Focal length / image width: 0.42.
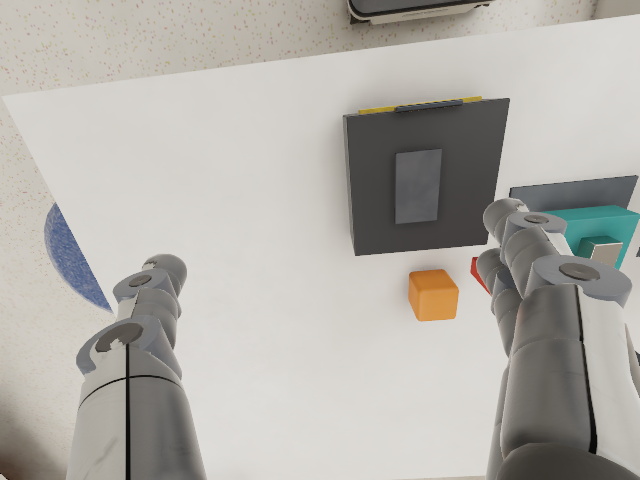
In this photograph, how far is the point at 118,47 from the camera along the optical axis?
41.50 inches

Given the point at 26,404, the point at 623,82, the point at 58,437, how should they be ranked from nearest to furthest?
the point at 623,82, the point at 26,404, the point at 58,437

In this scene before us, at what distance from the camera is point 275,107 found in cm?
42.6

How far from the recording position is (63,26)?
102.9 centimetres

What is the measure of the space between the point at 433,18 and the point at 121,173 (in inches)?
44.47

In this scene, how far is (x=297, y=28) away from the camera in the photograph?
102.4 cm

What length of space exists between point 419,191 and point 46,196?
1.67 m

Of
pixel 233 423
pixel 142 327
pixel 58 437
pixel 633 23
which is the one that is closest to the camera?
pixel 142 327

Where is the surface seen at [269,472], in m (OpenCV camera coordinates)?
(-0.150, 0.692, 0.846)

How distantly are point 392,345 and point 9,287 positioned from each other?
2.03 metres

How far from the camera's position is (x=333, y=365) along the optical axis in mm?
654

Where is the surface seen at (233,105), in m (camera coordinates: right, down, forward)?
(-0.130, -0.201, 0.426)

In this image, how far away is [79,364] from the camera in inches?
2.77

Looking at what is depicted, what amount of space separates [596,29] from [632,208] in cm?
30.1

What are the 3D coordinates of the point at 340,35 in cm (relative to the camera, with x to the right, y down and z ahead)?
(7.4, -74.2, 103.1)

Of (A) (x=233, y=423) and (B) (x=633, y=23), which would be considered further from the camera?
(A) (x=233, y=423)

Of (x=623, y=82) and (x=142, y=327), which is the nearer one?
(x=142, y=327)

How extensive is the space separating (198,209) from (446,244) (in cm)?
41.3

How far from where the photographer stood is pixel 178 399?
0.06 metres

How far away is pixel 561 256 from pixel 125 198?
1.903 ft

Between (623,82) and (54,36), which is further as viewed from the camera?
(54,36)

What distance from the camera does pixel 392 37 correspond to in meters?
1.03

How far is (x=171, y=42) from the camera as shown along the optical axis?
1046 millimetres
